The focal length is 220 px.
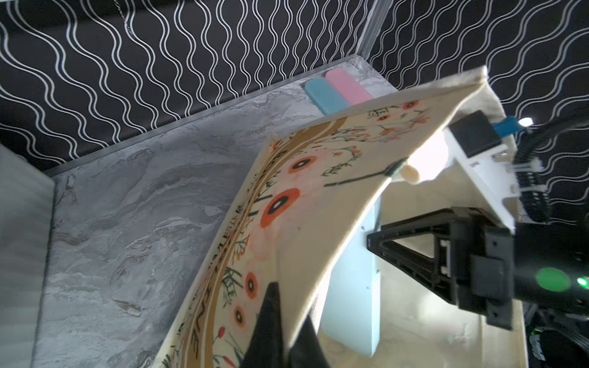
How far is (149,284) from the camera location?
0.36 metres

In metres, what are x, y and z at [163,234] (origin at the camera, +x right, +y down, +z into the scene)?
(-0.244, 0.087, 0.395)

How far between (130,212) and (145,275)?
11.8 cm

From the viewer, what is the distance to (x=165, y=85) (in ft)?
1.47

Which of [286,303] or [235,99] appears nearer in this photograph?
[286,303]

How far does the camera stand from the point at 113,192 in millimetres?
411

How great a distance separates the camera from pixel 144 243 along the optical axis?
38.4cm

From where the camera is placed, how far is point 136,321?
33.6 cm

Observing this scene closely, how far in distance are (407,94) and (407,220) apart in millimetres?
119

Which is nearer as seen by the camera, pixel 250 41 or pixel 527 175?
pixel 527 175

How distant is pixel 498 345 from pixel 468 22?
0.62 m

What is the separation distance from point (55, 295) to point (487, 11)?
0.97m

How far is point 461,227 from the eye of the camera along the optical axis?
18.5 cm

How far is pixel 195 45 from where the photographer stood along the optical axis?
427 mm

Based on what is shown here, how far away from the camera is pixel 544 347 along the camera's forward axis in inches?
15.26

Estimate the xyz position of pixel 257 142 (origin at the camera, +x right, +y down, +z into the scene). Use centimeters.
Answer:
(-9.0, -9.6, 51.4)

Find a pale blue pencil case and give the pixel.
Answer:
[354, 293]

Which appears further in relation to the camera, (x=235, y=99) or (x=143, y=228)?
(x=235, y=99)
